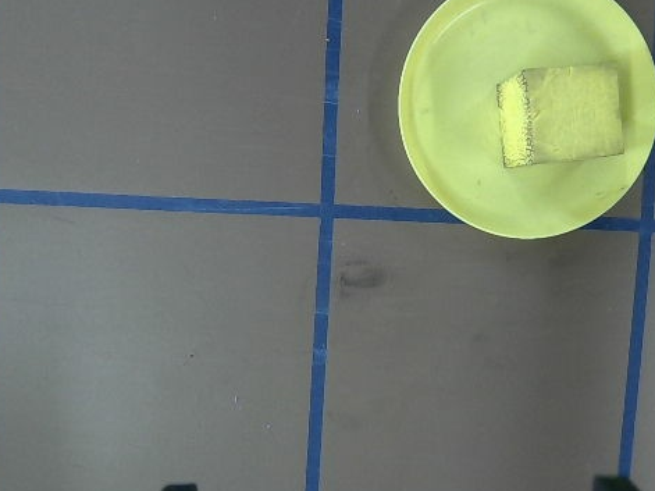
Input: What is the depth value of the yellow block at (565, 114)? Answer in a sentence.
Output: The yellow block at (565, 114) is at a depth of 40.2cm.
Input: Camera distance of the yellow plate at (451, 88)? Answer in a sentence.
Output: The camera is separated from the yellow plate at (451, 88) by 45.8cm.
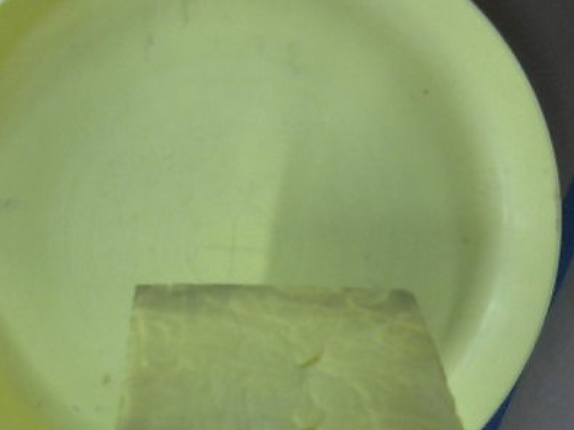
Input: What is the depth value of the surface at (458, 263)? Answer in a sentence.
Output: The surface at (458, 263) is at a depth of 21.2cm.
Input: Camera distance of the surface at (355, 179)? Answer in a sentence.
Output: The camera is separated from the surface at (355, 179) by 20.5cm.
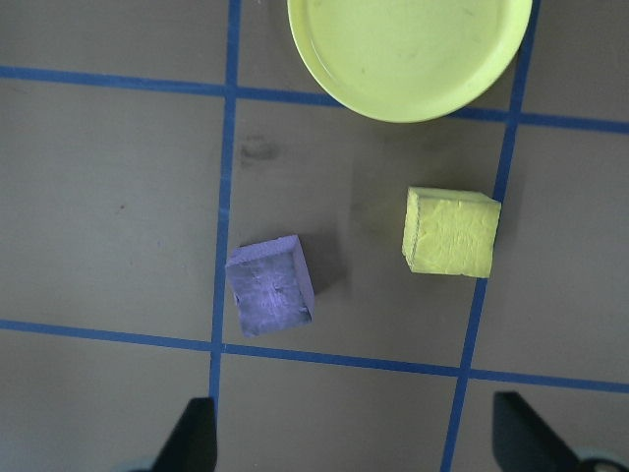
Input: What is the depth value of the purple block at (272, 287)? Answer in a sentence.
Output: The purple block at (272, 287) is at a depth of 36.0cm.
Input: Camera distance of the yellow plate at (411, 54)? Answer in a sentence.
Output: The camera is separated from the yellow plate at (411, 54) by 36.8cm.
